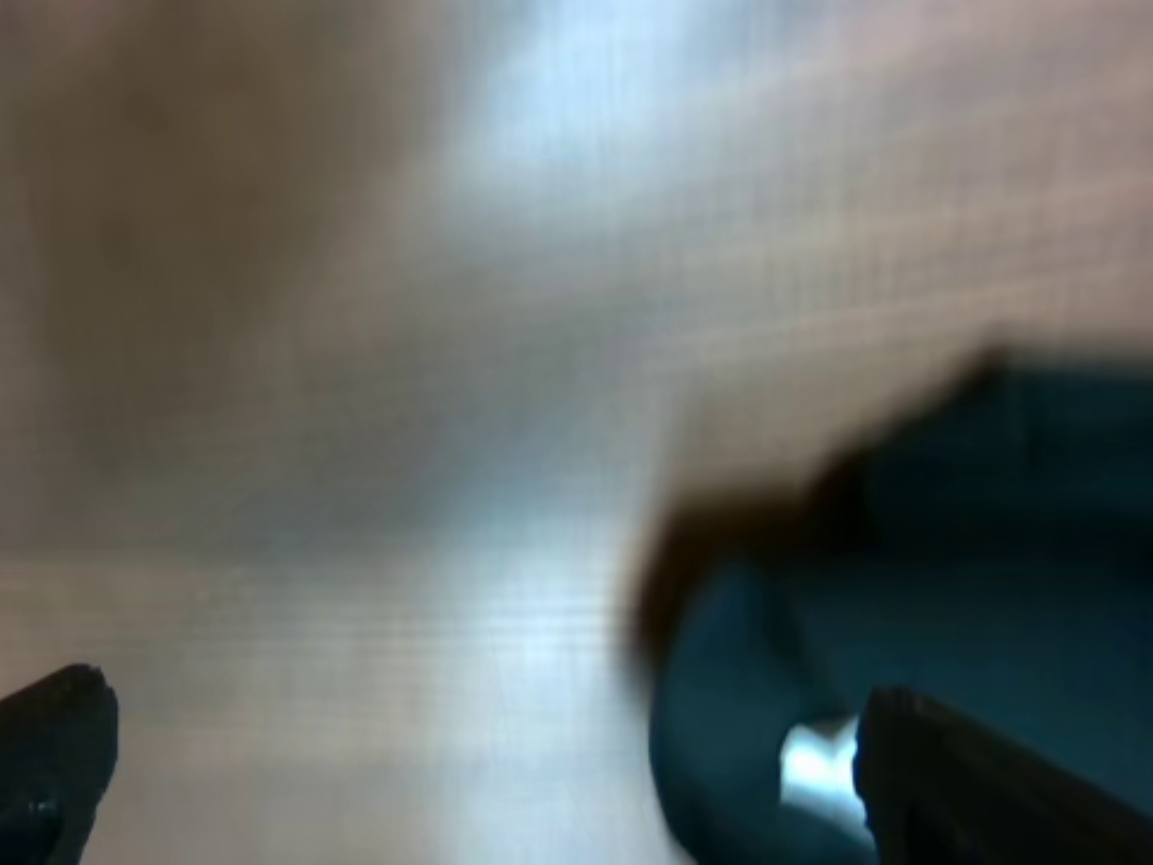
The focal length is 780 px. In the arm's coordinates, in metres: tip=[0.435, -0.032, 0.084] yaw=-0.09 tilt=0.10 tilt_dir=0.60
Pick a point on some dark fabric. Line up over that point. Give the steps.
Dark fabric: at (1034, 589)
Spot straight below the gripper: (458, 430)
Gap right in the picture ~ 0.142 m
Gap up in the picture ~ -0.039 m
Picture right, in the arm's axes = (cos(yaw), sin(yaw)) = (cos(-0.09), sin(-0.09)) = (0.996, -0.090)
Picture up, in the arm's axes = (-sin(yaw), cos(yaw)) = (0.090, 0.996)
Move = gap right * picture right + gap up * picture up = 0.142 * (0.996, -0.090) + (-0.039) * (0.090, 0.996) = (0.138, -0.052) m
Goal = tip + move = (0.435, -0.032) + (0.138, -0.052) = (0.573, -0.084) m
Length of the move = sqrt(0.138**2 + (-0.052)**2) = 0.147 m
Already lined up (within 0.02 m)? 0.147 >= 0.02, so no
